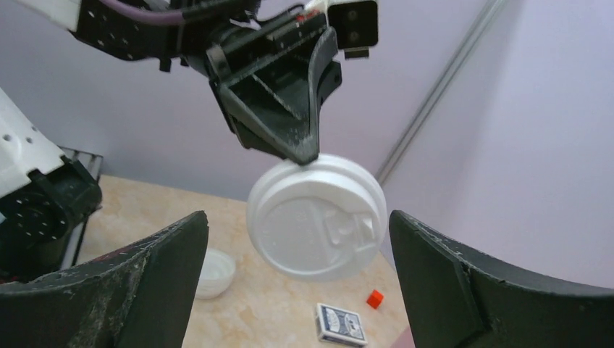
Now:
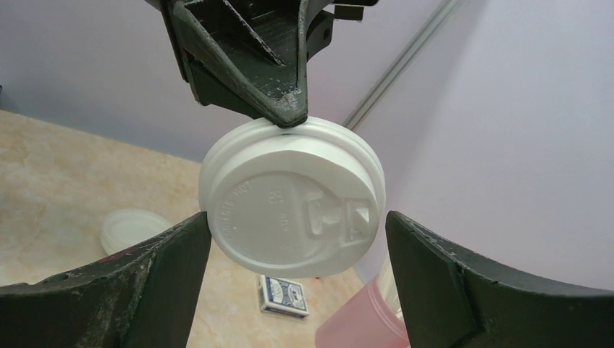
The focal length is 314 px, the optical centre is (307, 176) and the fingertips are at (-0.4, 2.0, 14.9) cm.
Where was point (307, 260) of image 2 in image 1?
[332, 266]
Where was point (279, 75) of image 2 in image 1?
[297, 126]
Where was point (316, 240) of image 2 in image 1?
[337, 248]
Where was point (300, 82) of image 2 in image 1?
[311, 129]
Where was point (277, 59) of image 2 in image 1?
[295, 114]
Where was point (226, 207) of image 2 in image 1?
[266, 227]
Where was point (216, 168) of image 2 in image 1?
[257, 200]
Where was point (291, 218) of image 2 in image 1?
[315, 232]
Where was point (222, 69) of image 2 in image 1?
[256, 127]
